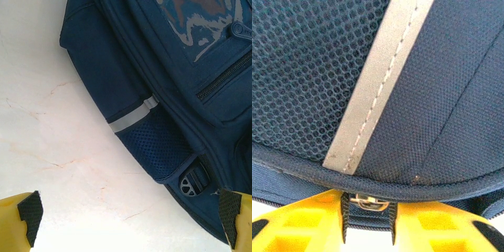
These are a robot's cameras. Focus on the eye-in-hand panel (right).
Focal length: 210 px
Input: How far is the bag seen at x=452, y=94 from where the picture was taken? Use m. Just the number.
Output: 0.068
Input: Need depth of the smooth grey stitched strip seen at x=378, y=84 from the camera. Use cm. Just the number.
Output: 6.5
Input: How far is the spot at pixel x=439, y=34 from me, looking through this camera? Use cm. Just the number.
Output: 6.3
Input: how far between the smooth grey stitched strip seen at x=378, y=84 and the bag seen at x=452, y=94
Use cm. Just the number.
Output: 2.4
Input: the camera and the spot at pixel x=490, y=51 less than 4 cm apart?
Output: No.
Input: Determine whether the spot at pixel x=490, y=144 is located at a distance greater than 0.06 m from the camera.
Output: Yes.
